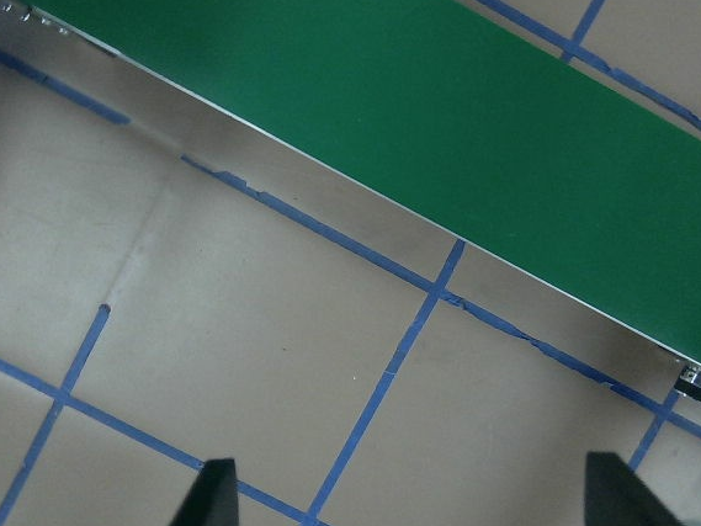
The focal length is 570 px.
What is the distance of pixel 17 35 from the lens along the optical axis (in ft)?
1.587

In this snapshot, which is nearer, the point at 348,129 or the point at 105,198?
the point at 348,129

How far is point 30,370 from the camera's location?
50.9 cm

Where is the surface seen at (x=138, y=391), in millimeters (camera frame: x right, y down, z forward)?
(-187, 113, 511)

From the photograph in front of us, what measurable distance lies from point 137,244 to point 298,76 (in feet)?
0.677

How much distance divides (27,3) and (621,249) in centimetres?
46.6

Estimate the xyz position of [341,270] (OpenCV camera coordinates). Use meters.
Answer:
(-0.007, 0.006, 0.500)

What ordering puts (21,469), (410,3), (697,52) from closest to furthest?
(410,3)
(697,52)
(21,469)

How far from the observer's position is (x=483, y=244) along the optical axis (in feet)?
1.391

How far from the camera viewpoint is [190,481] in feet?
1.698

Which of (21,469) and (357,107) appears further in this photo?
(21,469)

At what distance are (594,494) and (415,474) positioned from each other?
15.84 inches

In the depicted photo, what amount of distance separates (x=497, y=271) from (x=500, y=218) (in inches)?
3.47

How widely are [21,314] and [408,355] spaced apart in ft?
1.113

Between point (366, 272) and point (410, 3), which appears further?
point (366, 272)

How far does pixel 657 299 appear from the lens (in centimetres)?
42.8

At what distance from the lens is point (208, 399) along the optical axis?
0.511 m

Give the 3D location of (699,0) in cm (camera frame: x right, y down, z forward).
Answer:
(29.6, -22.3, 47.6)

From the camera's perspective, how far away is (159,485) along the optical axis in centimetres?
51.8

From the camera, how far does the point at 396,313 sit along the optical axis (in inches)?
19.80

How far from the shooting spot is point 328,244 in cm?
49.8

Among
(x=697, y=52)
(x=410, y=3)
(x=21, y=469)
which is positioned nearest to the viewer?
(x=410, y=3)

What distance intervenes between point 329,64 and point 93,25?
0.558ft
